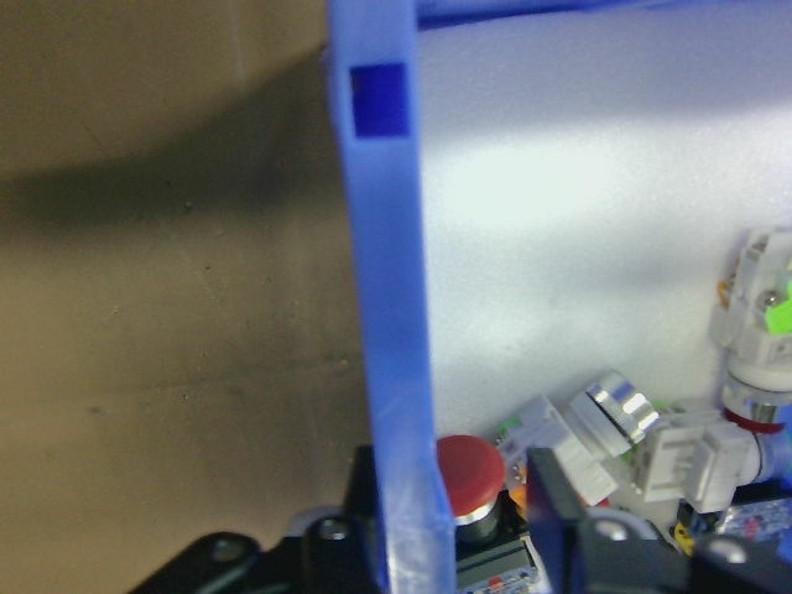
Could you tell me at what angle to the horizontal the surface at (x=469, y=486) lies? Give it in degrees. ~65 degrees
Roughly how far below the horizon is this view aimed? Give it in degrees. ~69 degrees
